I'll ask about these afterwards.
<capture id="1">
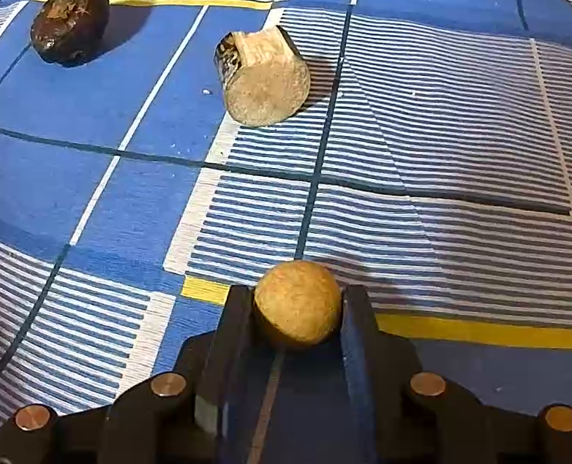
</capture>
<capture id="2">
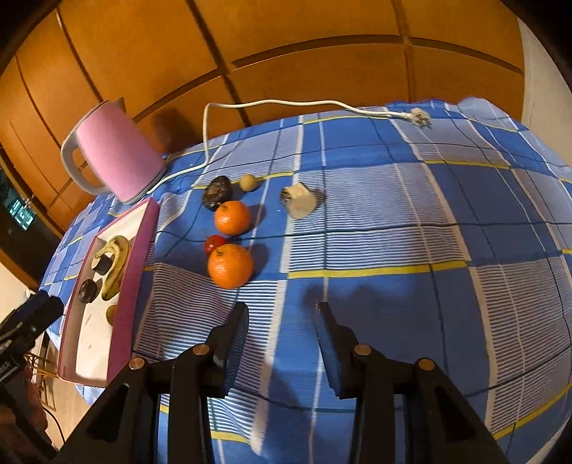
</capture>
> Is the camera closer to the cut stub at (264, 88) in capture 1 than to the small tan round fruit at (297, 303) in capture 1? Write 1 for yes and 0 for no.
0
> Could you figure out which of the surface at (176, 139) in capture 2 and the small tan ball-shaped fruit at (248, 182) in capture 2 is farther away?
the surface at (176, 139) in capture 2
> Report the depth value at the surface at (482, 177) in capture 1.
14.6 centimetres
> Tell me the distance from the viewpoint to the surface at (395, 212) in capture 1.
14.2 centimetres
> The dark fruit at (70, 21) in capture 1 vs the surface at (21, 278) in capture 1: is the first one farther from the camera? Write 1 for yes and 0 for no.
1
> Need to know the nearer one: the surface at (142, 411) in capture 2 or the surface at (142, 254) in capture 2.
the surface at (142, 411) in capture 2
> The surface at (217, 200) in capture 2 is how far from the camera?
25.9 centimetres
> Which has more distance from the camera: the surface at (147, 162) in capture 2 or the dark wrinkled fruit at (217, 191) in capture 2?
the surface at (147, 162) in capture 2
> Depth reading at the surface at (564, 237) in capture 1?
13.1 centimetres
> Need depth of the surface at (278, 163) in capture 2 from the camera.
30.5 centimetres
